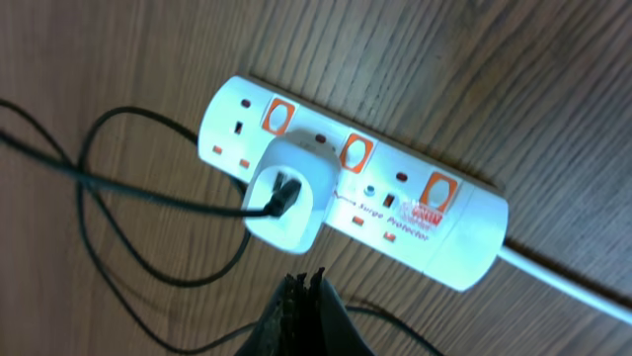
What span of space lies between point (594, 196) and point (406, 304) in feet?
0.460

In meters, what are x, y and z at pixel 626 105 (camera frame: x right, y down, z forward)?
(0.164, -0.037, 0.167)

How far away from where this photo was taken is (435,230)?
0.632 ft

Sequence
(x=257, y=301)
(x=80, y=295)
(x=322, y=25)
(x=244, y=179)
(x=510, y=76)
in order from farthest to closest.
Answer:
(x=80, y=295)
(x=257, y=301)
(x=244, y=179)
(x=322, y=25)
(x=510, y=76)

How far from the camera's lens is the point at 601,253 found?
0.633ft

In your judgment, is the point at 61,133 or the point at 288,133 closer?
the point at 288,133

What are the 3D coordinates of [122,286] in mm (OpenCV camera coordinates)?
(-207, 120, 346)

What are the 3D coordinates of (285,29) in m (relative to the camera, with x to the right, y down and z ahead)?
(-0.018, -0.096, 0.209)

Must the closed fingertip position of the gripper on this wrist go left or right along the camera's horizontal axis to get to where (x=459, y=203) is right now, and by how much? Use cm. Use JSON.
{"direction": "right", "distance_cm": 8.5}

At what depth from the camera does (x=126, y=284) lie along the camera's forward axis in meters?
0.343

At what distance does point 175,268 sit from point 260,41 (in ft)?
0.745

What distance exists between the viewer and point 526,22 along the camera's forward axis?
169 millimetres

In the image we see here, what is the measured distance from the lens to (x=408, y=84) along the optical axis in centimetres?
19.6

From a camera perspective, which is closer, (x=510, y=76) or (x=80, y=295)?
(x=510, y=76)

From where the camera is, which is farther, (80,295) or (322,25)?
(80,295)

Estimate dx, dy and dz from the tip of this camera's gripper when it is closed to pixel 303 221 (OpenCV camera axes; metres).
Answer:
(-0.005, -0.010, 0.087)

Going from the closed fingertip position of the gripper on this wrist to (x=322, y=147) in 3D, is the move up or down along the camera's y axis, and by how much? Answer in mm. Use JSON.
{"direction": "up", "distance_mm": 52}

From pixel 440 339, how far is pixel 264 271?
0.497 ft

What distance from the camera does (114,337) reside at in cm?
38.4

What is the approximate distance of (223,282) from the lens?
29.7 cm

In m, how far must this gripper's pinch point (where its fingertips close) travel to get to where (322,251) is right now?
0.160

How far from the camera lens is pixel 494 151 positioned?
0.634ft

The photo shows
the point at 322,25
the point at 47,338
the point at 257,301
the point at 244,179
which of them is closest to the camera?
the point at 322,25

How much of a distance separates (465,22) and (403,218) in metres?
0.117

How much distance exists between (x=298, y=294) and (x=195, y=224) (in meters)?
0.230

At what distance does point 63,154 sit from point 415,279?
1.117 ft

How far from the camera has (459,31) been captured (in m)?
0.179
